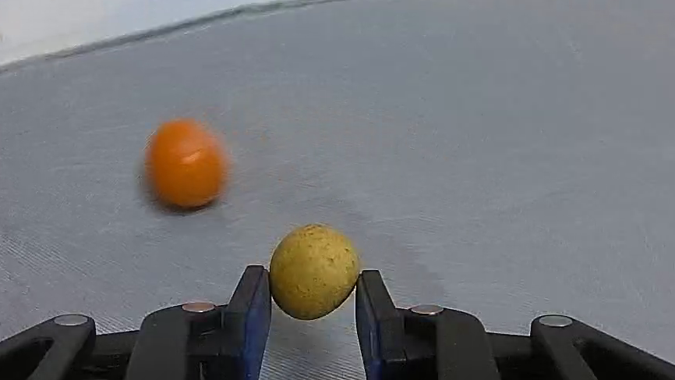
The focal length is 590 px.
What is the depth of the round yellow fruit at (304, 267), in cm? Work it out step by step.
True size ≈ 2.0 cm
Edges: (276, 248), (347, 296)
Apparent size = sqrt((347 - 276)^2 + (296 - 248)^2) = 86 px
Depth = focal length * true size / apparent size = 590 * 2.0 / 86 = 13.7 cm
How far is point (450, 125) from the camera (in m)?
0.291
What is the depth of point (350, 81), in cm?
32.0
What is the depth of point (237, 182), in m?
0.250
